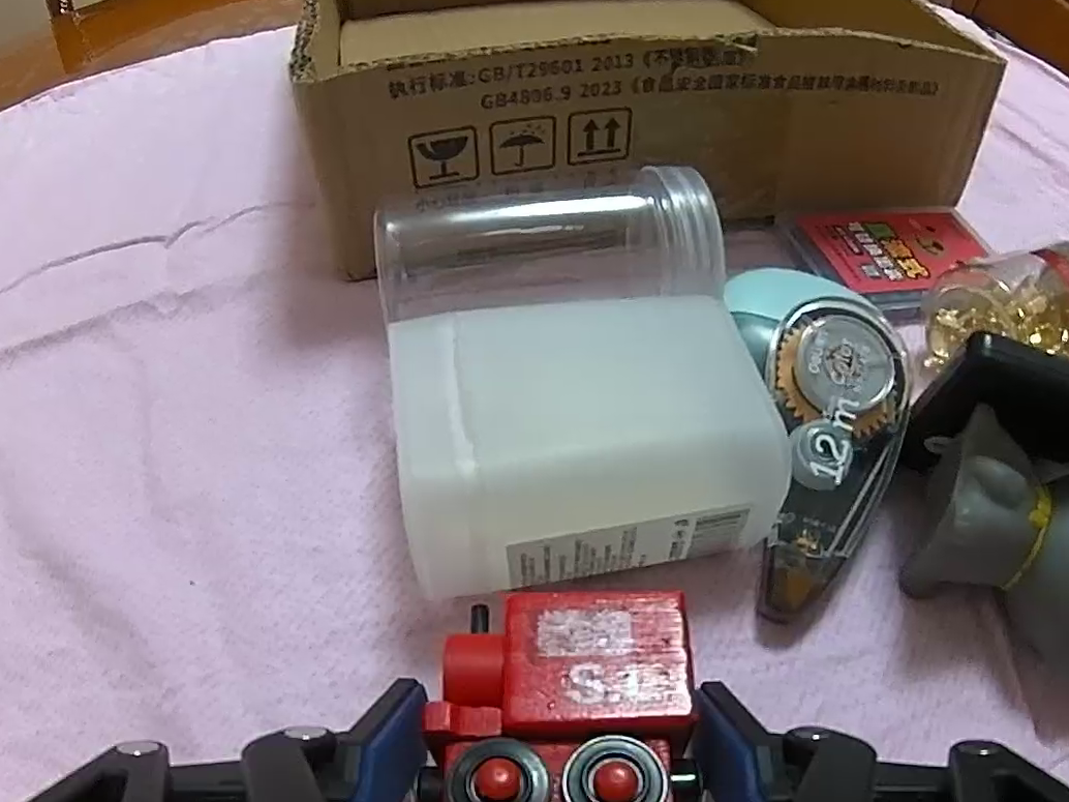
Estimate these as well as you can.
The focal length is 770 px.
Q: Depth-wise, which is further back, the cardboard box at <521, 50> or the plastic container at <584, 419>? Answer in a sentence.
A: In this photo, of the cardboard box at <521, 50> and the plastic container at <584, 419>, the more distant one is the cardboard box.
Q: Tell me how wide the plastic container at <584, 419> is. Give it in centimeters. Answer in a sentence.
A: The true width of the plastic container at <584, 419> is 8.0 centimetres.
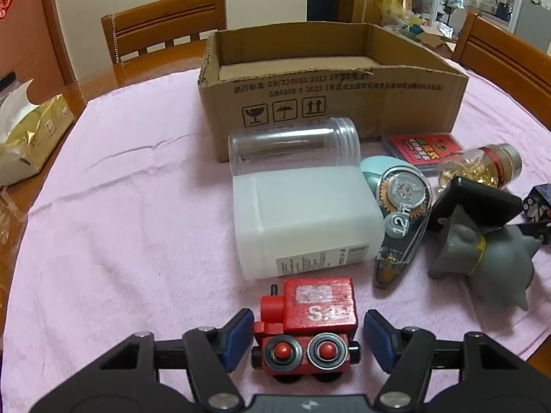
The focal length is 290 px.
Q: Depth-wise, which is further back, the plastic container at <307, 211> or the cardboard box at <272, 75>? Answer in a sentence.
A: In this photo, of the plastic container at <307, 211> and the cardboard box at <272, 75>, the more distant one is the cardboard box.
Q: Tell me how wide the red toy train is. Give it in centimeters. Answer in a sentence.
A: The true width of the red toy train is 4.7 centimetres.
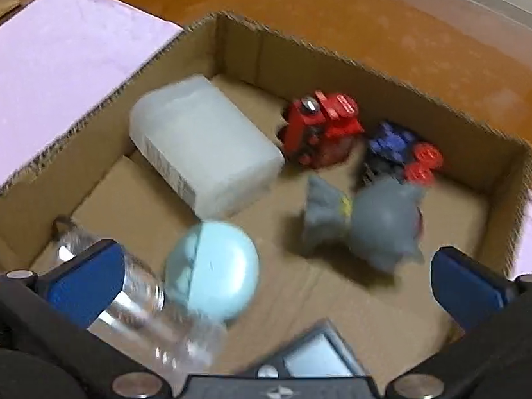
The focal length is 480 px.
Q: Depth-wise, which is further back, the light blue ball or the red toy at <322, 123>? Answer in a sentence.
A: In this photo, of the light blue ball and the red toy at <322, 123>, the more distant one is the red toy.
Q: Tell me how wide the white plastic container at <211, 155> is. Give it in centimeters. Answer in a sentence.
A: The true width of the white plastic container at <211, 155> is 6.3 centimetres.
